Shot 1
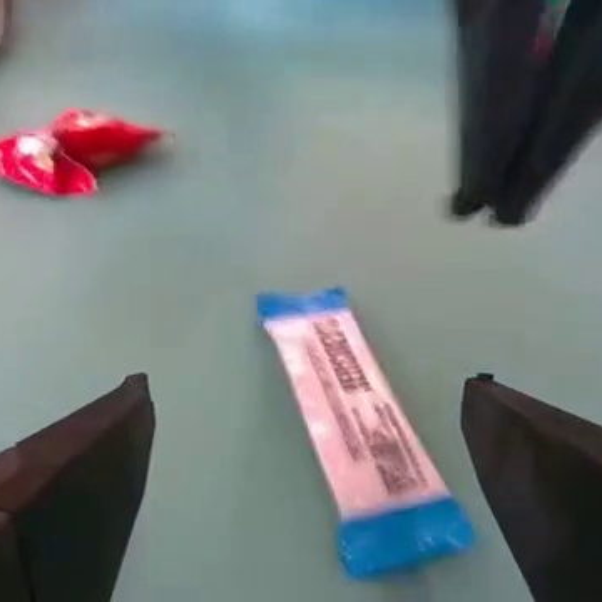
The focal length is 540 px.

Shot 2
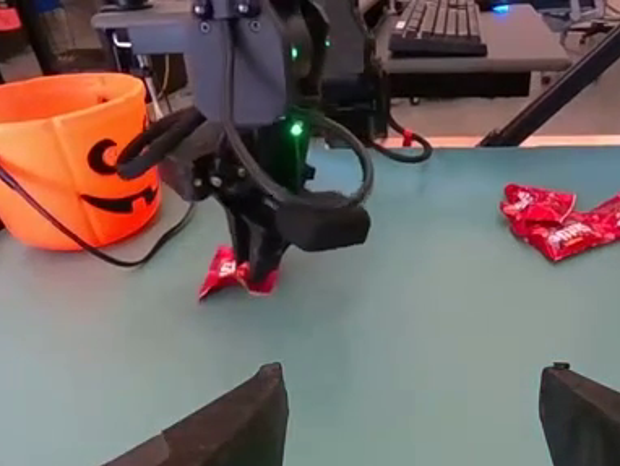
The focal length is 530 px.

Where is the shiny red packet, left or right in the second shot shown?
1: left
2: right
2
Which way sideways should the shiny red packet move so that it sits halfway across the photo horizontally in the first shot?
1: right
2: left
1
